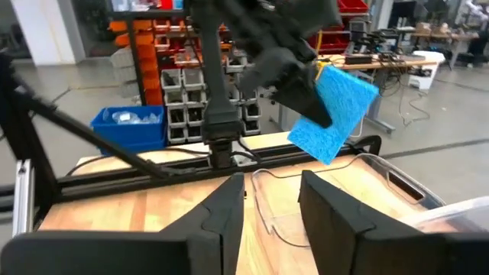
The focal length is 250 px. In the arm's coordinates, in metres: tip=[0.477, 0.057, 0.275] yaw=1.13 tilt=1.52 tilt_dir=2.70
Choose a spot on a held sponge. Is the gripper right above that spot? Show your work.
Held sponge: pixel (335, 111)
Going straight down, the gripper lands: below the picture
Offset right in the picture ≈ 0.091 m
Offset up in the picture ≈ 0.183 m
Picture right, in the arm's axes = (cos(yaw), sin(yaw)) = (cos(1.13), sin(1.13)) = (0.427, 0.904)
Picture up, in the arm's axes = (-sin(yaw), cos(yaw)) = (-0.904, 0.427)
Move = offset right · picture right + offset up · picture up = 0.091 · (0.427, 0.904) + 0.183 · (-0.904, 0.427) = (-0.127, 0.160) m
Goal = tip + move = (0.477, 0.057) + (-0.127, 0.160) = (0.350, 0.217) m
Length of the move = √((-0.127)² + 0.160²) = 0.204 m
Lined up (within 0.02 m)? 0.204 ≥ 0.02, so no
